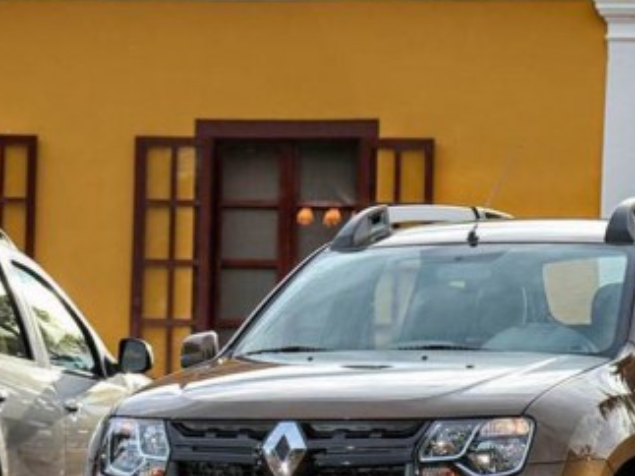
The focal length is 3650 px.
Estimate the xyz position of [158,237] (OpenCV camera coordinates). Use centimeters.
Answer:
(-111, -1, 2538)

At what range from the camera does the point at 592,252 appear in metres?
13.3

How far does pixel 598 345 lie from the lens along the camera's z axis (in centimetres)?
1259

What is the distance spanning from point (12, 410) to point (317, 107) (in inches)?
416

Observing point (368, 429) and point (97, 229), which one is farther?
point (97, 229)

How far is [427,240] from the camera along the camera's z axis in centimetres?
1369

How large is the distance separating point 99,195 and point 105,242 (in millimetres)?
336

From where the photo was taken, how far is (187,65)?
83.4 feet

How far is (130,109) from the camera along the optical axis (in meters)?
25.5

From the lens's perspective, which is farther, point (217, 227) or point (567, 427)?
point (217, 227)

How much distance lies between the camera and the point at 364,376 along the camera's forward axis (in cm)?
1192

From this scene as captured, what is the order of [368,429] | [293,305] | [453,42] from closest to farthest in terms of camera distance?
[368,429]
[293,305]
[453,42]

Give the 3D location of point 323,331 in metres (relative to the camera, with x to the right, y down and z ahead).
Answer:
(0.02, 0.34, 13.32)

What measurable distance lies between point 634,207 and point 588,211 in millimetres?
11290

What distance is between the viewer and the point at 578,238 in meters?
13.4

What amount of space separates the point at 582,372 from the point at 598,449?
0.40m

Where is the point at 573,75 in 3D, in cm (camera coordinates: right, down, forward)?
(173, -110, 2476)

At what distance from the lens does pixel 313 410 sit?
1158 cm

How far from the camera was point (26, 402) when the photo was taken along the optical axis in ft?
49.2

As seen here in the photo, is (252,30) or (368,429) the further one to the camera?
(252,30)

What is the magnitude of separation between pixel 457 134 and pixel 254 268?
1.70 metres

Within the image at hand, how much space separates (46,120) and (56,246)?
35.3 inches

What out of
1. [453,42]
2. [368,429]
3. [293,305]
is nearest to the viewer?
[368,429]
